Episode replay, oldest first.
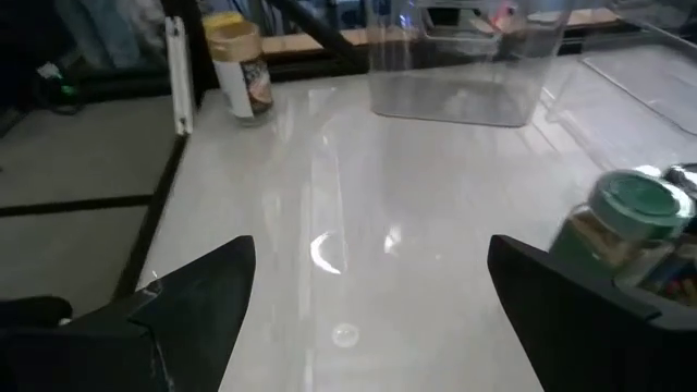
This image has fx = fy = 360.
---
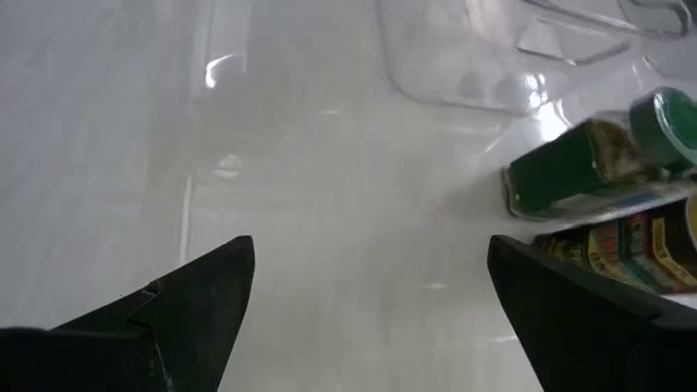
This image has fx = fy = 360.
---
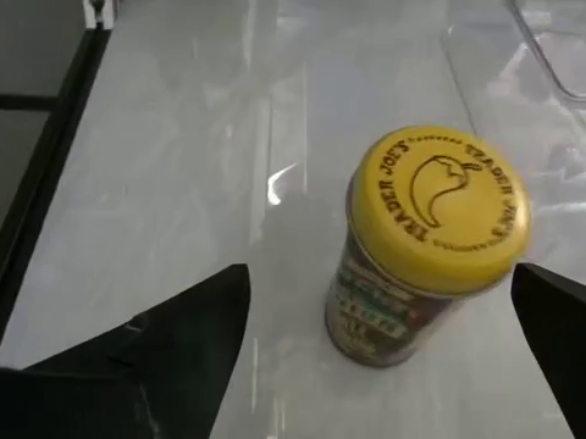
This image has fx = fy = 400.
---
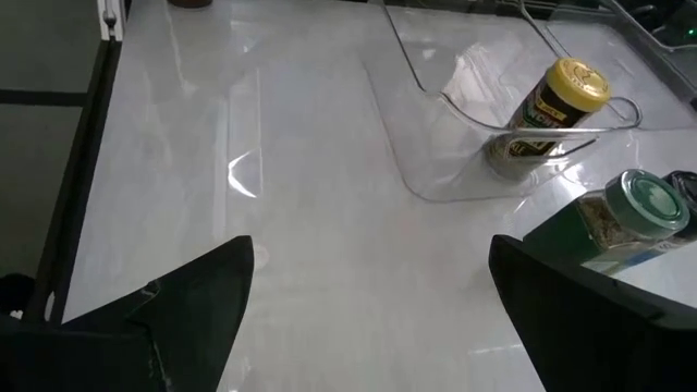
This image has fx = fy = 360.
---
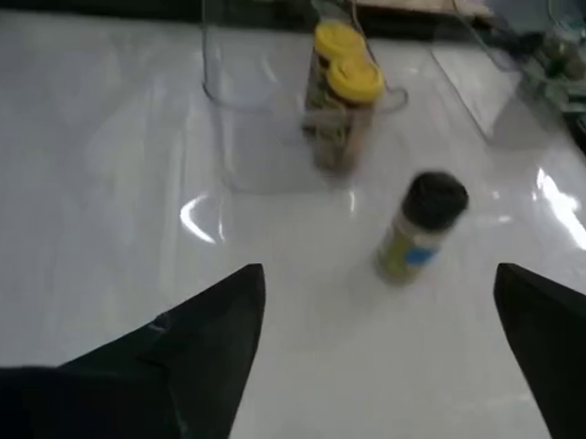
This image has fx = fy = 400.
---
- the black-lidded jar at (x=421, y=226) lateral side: right
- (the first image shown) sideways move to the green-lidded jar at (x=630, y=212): right by 144 mm
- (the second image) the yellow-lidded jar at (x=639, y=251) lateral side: right
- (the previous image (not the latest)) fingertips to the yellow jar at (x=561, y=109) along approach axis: 197 mm
